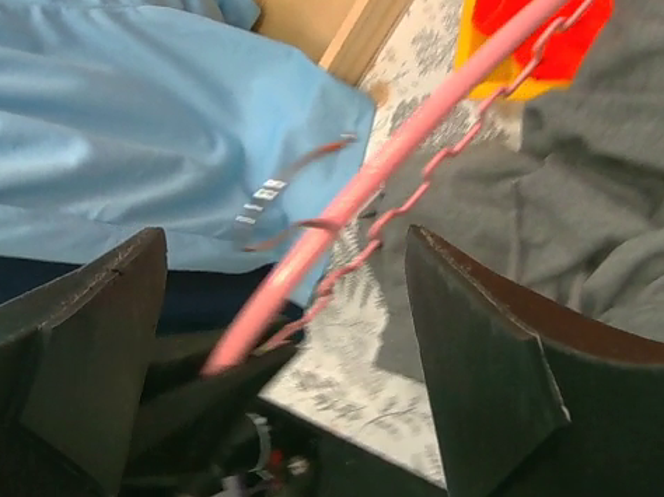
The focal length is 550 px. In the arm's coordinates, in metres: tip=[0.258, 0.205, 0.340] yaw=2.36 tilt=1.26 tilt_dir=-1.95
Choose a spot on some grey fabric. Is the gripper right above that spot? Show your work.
Grey fabric: pixel (608, 217)
Going straight down, the gripper lands at: (630, 260)
Gap right in the picture ≈ -0.010 m
Gap up in the picture ≈ 0.024 m
Picture right, in the arm's axes = (cos(yaw), sin(yaw)) = (cos(2.36), sin(2.36)) = (-0.710, 0.704)
Picture up, in the arm's axes = (-sin(yaw), cos(yaw)) = (-0.704, -0.710)
Move = gap right * picture right + gap up * picture up = -0.010 * (-0.710, 0.704) + 0.024 * (-0.704, -0.710) = (-0.010, -0.024) m
Goal = tip + move = (0.258, 0.205) + (-0.010, -0.024) = (0.248, 0.181) m
Length of the move = sqrt((-0.010)^2 + (-0.024)^2) = 0.026 m
Lined up (within 0.02 m)? 0.026 >= 0.02, so no
